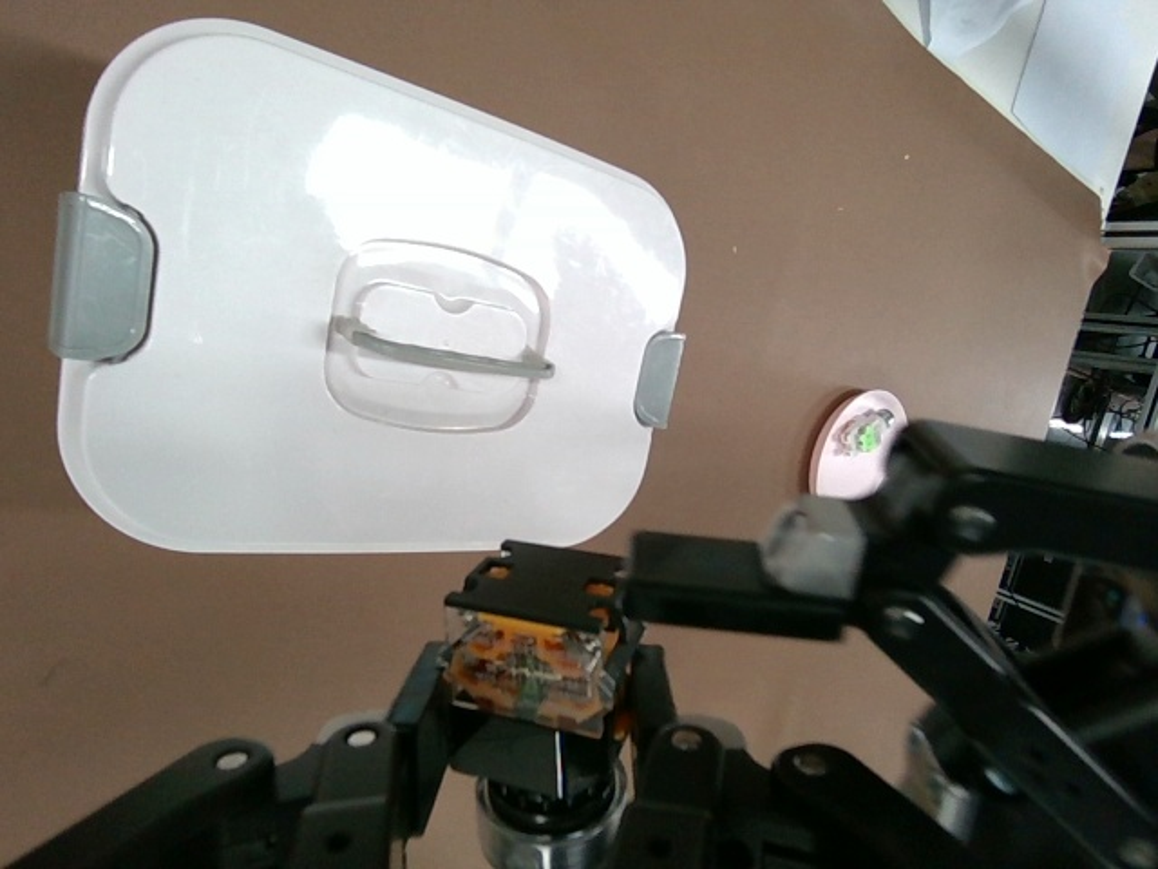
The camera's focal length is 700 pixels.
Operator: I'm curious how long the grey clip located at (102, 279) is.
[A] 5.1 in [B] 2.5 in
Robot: B
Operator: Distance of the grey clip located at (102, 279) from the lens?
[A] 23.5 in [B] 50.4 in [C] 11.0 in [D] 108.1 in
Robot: C
